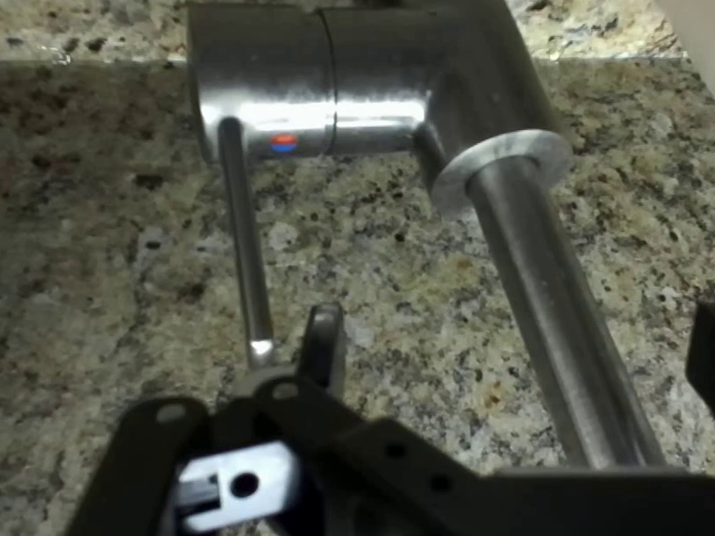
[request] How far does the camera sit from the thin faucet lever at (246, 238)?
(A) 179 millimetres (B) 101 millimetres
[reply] (A) 179 millimetres
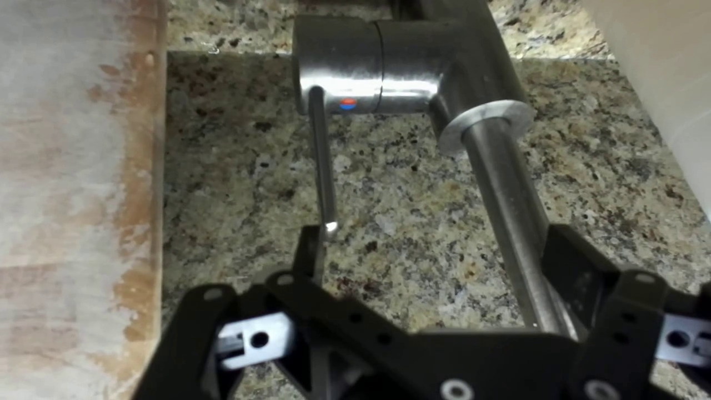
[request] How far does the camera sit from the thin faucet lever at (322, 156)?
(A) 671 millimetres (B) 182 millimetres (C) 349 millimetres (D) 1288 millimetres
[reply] (B) 182 millimetres
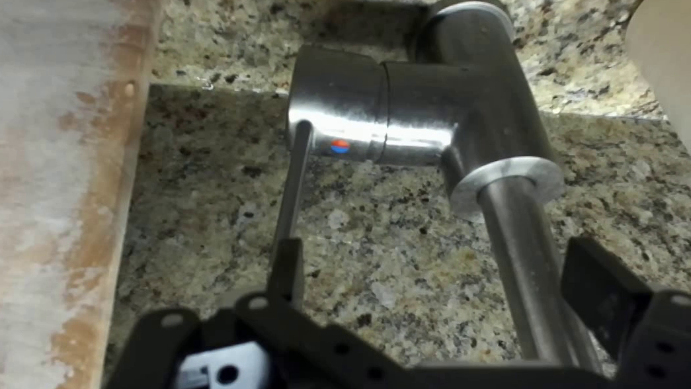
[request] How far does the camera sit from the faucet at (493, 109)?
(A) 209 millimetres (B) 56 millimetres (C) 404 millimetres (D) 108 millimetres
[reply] (A) 209 millimetres
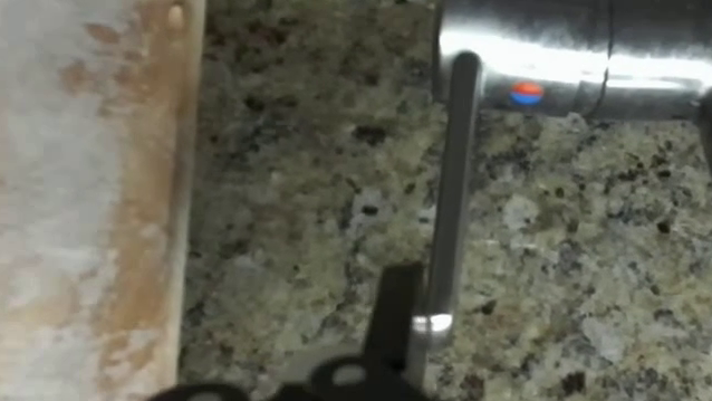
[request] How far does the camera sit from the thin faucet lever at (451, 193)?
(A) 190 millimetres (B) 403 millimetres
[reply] (A) 190 millimetres
